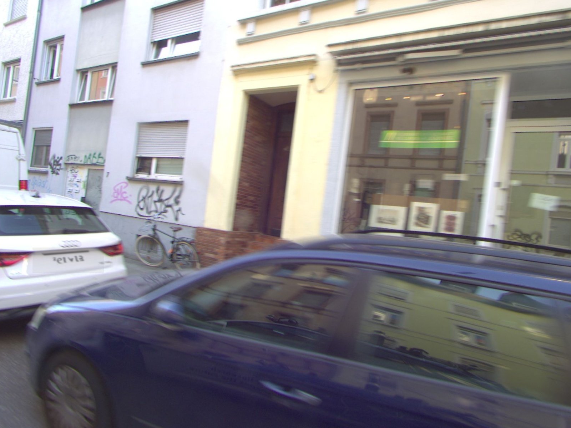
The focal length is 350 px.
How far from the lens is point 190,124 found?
24.7 feet

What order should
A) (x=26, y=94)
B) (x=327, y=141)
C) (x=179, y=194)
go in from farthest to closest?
(x=26, y=94)
(x=179, y=194)
(x=327, y=141)

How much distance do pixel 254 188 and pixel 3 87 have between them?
11549mm

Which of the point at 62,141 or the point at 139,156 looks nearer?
the point at 139,156

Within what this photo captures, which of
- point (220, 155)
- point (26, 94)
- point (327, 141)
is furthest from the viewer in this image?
point (26, 94)

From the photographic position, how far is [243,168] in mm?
7017

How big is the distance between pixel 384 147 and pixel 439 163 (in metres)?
4.78

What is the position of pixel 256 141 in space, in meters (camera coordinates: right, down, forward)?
(-0.61, -1.44, 7.31)

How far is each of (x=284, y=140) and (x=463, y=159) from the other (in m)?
4.97

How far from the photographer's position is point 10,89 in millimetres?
12446

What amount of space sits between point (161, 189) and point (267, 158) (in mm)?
2443

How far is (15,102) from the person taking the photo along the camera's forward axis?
11.8 metres

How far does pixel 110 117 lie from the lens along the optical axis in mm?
9111

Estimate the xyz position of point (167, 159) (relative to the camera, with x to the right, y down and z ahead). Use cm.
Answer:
(-269, -119, 805)

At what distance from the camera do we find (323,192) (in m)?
5.85

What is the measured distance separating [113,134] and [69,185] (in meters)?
2.46

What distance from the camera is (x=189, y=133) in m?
7.55

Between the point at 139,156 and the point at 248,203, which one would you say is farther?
the point at 139,156

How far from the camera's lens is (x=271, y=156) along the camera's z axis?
766 cm

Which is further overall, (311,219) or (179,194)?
(179,194)

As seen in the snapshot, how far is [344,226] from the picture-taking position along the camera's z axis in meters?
6.25

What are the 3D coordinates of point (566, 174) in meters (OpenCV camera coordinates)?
(6.77, -0.92, 8.55)

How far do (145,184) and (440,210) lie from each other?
626 centimetres
